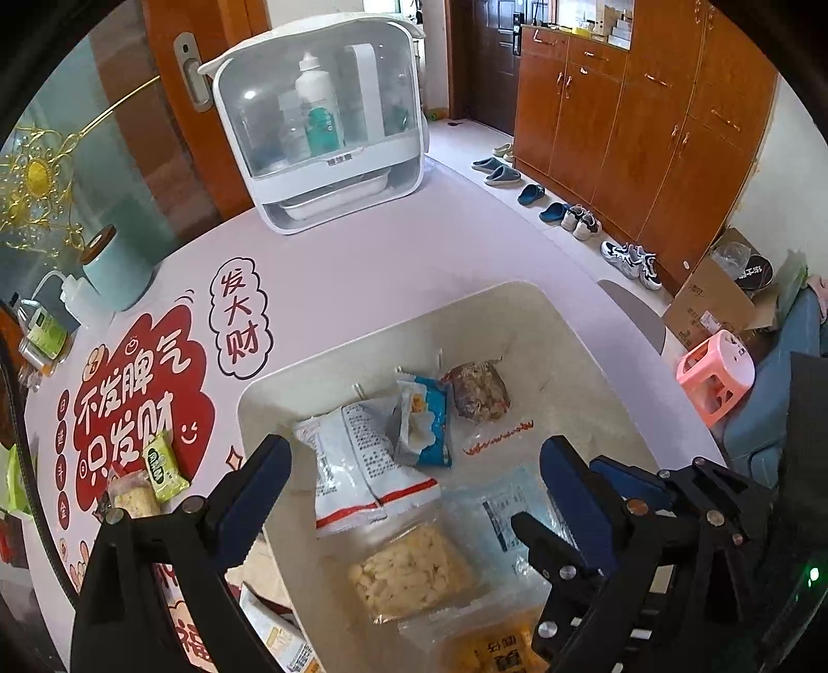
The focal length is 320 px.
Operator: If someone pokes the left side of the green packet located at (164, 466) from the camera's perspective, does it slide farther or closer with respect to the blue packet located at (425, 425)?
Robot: closer
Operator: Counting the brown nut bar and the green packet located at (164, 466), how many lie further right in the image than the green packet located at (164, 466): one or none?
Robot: one
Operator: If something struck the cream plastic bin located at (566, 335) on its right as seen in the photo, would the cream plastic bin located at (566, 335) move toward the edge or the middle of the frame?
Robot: the middle
